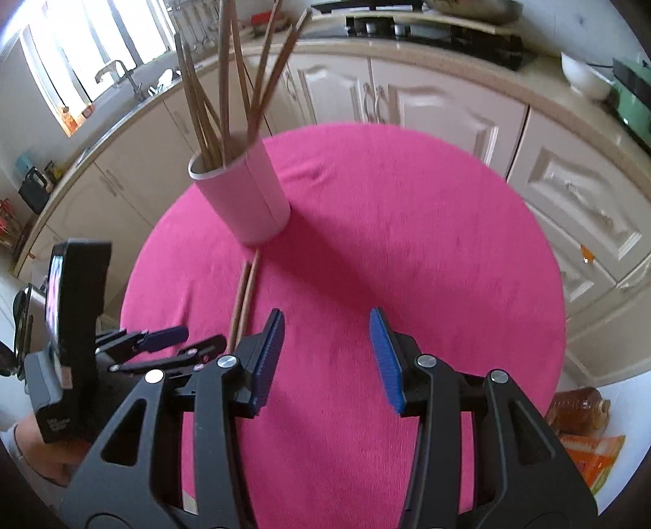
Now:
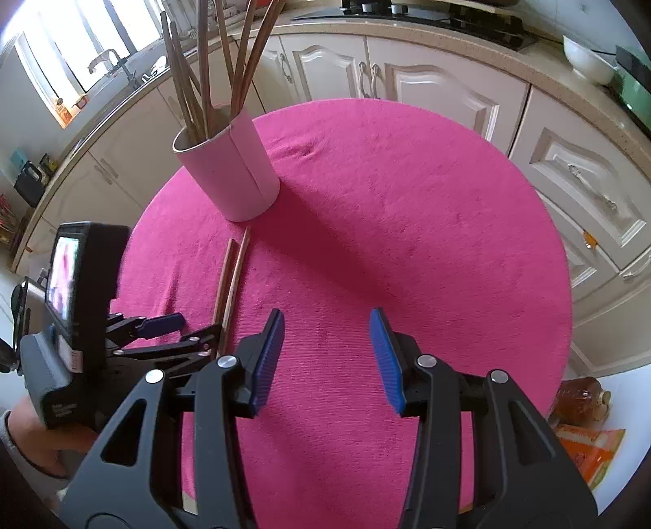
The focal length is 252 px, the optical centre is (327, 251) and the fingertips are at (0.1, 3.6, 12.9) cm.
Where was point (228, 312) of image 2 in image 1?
[241, 330]
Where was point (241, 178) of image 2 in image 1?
[255, 204]
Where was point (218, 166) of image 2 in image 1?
[233, 192]
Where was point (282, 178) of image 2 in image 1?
[292, 203]
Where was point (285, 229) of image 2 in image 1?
[296, 253]
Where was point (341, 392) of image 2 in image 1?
[349, 405]
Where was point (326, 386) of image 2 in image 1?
[336, 401]
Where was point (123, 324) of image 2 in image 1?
[125, 339]
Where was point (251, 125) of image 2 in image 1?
[265, 153]
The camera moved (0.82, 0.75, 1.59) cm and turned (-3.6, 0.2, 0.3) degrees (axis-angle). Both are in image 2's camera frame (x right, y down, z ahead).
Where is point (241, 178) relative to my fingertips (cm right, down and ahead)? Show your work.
Same point in image 1: (255, 204)
Lens distortion: too large to triangulate
Estimated depth ≈ 22.1 cm
Right of the camera ≈ -8.1 cm
Down from the camera ≈ -6.8 cm
Offset = (right, down, depth) − fingertips = (-8.1, -6.8, 22.1) − (0.1, 3.6, 12.9) = (-8.2, -10.4, 9.2) cm
If I closed now, would that point be between the fingertips? no
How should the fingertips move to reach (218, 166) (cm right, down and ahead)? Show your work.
Same point in image 1: (233, 192)
Lens distortion: too large to triangulate
Estimated depth ≈ 19.9 cm
Right of the camera ≈ -9.6 cm
Down from the camera ≈ -7.5 cm
Offset = (right, down, depth) − fingertips = (-9.6, -7.5, 19.9) − (0.1, 3.6, 12.9) = (-9.7, -11.1, 7.0) cm
If I closed now, would that point be between the fingertips? no
